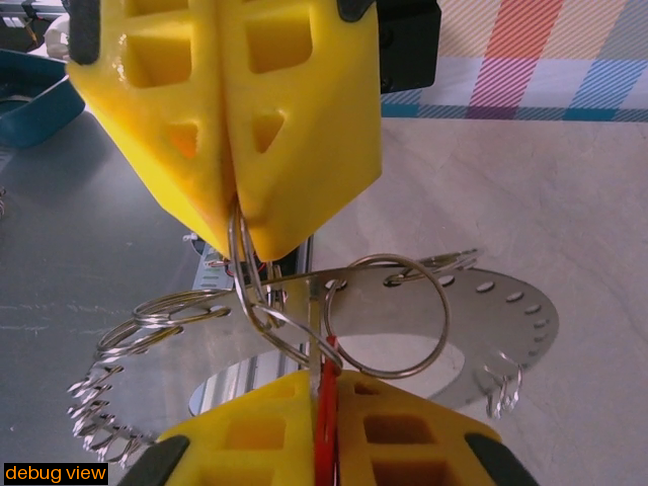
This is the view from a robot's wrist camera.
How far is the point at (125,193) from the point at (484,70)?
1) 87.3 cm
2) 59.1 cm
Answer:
2) 59.1 cm
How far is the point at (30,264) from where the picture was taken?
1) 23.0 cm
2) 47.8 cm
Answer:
2) 47.8 cm
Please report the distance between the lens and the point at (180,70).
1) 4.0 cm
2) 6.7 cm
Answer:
2) 6.7 cm
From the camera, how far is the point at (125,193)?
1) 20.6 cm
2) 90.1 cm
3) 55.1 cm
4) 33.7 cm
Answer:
3) 55.1 cm
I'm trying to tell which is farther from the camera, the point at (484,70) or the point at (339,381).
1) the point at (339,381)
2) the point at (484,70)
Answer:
2) the point at (484,70)
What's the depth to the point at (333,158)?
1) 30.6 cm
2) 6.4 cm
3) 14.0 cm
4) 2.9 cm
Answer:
2) 6.4 cm
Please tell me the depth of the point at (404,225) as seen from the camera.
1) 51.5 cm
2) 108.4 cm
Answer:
1) 51.5 cm
